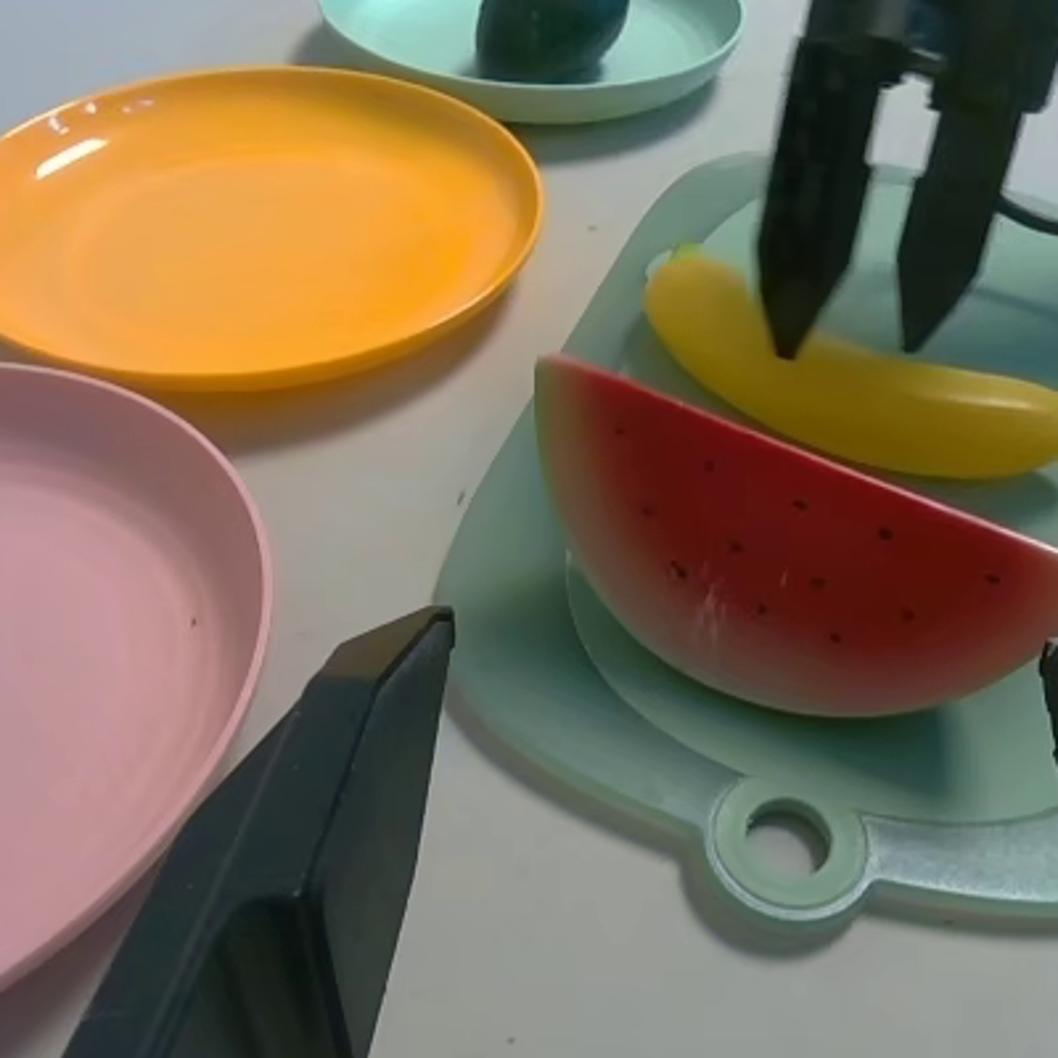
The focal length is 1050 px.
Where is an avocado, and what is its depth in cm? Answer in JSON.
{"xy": [551, 14], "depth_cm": 41.7}
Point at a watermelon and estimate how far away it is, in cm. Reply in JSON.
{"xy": [792, 551], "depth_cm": 20.8}
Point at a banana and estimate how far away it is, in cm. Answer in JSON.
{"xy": [874, 392], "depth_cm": 27.5}
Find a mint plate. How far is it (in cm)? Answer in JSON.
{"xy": [678, 40], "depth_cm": 47.0}
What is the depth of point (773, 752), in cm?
22.2
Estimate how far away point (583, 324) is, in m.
0.327
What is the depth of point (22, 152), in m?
0.348
